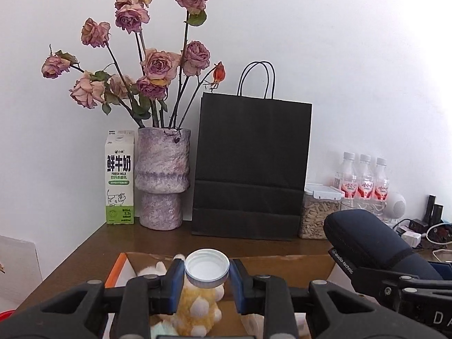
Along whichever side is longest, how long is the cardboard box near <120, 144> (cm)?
23.4 cm.
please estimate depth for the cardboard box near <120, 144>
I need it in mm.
I'd estimate 588 mm.
